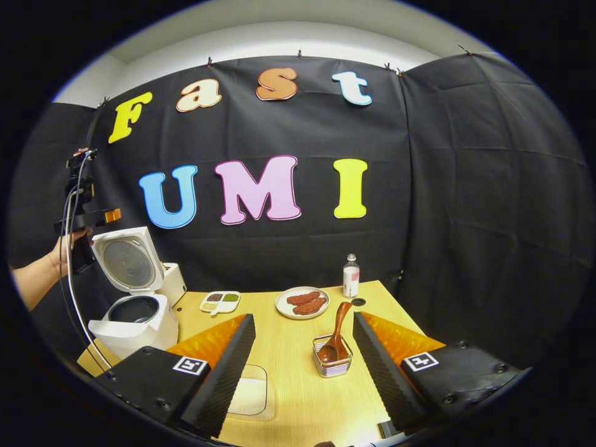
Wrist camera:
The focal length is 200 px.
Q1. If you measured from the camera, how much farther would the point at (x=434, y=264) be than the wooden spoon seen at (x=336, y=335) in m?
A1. 0.397

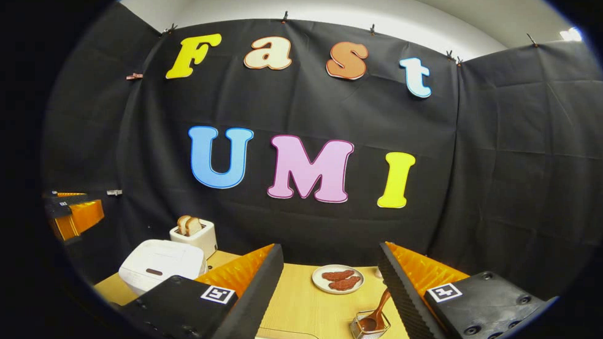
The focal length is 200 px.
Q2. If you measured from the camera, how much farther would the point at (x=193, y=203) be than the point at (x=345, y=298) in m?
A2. 0.332

